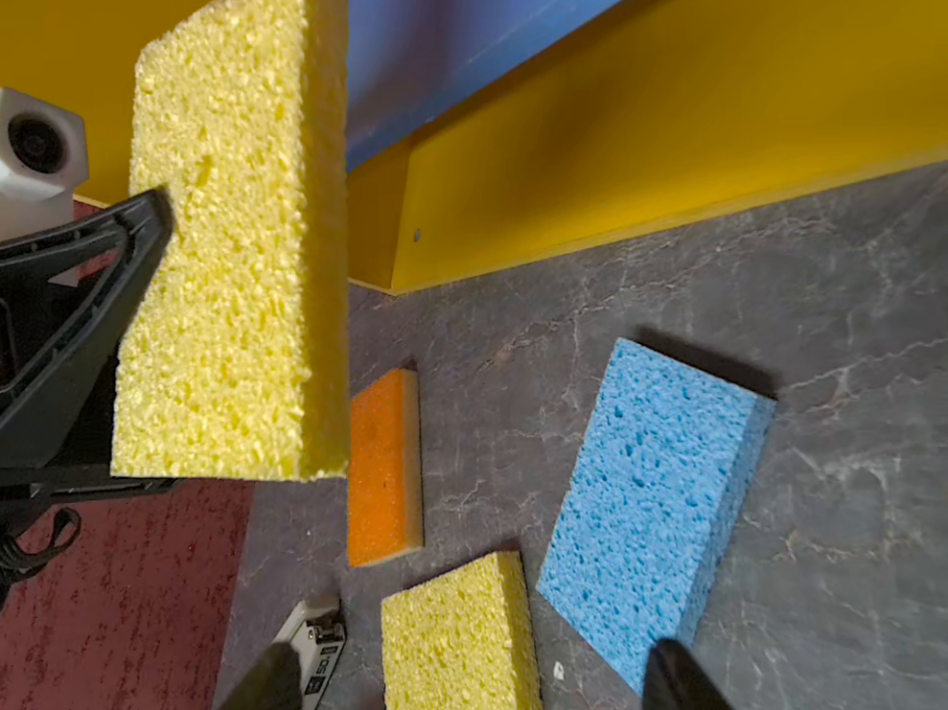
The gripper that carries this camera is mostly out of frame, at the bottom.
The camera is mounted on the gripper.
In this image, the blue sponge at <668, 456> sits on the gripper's right.
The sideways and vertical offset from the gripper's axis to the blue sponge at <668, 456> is 8 centimeters right and 8 centimeters down.
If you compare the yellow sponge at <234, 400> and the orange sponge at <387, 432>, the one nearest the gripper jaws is the yellow sponge.
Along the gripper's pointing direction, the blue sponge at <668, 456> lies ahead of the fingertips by 15 centimeters.
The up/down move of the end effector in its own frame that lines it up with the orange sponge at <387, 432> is 18 centimeters down.
